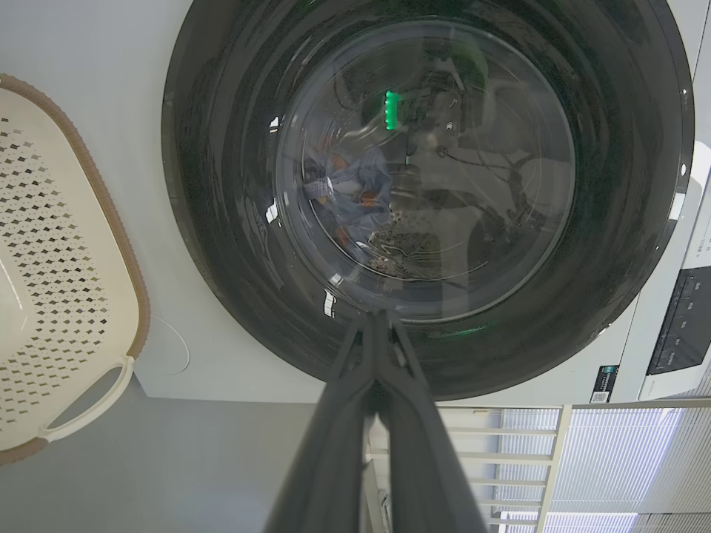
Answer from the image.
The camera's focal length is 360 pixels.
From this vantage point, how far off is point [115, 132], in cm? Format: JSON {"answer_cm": 37.3}
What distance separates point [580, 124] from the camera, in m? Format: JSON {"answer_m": 0.283}
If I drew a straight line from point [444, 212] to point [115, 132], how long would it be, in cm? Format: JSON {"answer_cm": 34.3}
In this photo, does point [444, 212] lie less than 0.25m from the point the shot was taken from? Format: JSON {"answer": false}
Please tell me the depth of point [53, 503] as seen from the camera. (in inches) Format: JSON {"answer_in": 17.6}
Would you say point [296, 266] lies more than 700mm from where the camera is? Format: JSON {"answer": false}
